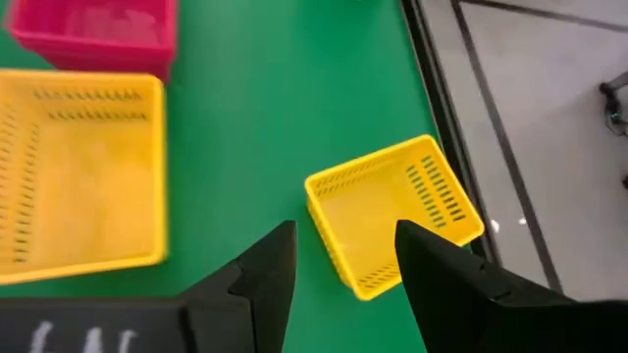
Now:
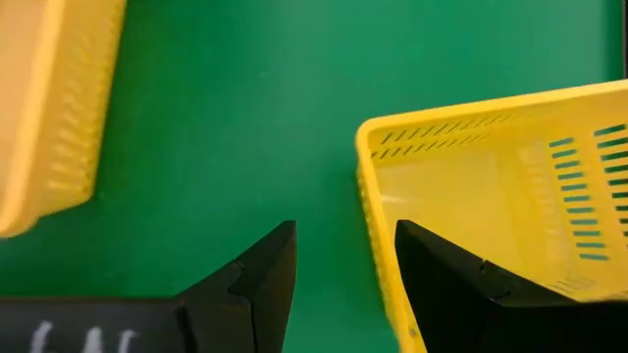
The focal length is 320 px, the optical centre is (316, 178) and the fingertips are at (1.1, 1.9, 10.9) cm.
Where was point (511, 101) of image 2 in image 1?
[379, 153]
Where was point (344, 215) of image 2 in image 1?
[305, 234]
